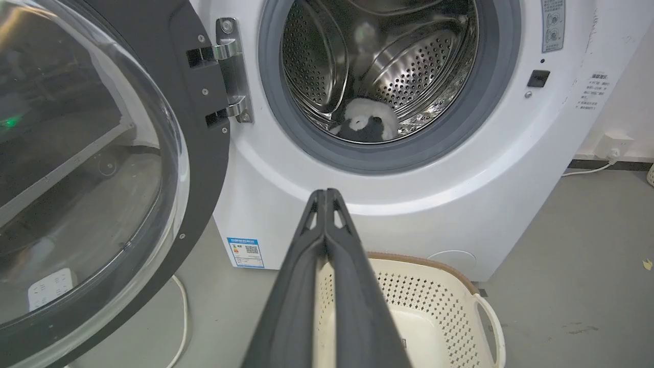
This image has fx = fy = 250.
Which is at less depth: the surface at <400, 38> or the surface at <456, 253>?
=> surface at <456, 253>
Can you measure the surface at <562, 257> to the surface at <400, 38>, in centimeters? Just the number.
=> 73.3
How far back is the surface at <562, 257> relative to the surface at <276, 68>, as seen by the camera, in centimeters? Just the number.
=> 30.2
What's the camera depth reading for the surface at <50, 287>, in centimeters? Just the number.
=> 24.2
